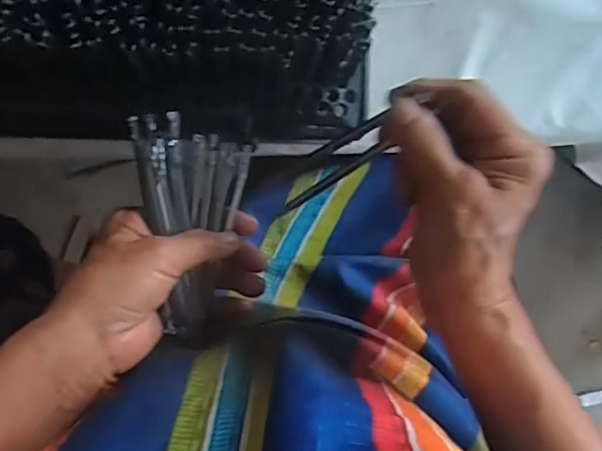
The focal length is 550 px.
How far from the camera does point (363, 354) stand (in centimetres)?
34.9

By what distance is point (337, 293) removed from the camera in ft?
1.376

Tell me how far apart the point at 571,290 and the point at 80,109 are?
3.366ft

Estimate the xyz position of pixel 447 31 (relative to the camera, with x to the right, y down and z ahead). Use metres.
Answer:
(0.119, -0.158, 0.448)

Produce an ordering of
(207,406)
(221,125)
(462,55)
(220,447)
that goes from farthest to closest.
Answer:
(462,55)
(221,125)
(207,406)
(220,447)

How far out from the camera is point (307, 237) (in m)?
0.475

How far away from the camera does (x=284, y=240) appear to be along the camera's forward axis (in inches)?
18.43

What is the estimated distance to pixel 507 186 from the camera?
262mm

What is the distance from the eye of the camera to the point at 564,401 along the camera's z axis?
28.3cm

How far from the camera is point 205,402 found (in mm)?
273

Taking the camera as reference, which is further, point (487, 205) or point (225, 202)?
point (225, 202)

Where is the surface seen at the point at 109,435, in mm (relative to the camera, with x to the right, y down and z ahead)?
(-87, 96, 250)

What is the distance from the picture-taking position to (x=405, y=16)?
43.8cm

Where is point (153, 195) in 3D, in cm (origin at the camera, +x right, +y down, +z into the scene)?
(-8.8, -1.8, 32.9)

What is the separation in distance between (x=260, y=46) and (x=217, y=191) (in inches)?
4.00

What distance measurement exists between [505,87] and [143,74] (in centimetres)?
30.5

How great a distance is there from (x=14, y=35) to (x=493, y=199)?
0.242 metres

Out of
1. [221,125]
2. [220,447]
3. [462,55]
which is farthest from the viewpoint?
[462,55]

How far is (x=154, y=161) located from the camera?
0.327 metres

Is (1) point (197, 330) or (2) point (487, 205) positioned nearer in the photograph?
(2) point (487, 205)

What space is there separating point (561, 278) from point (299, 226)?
0.817m

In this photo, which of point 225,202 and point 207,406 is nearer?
point 207,406
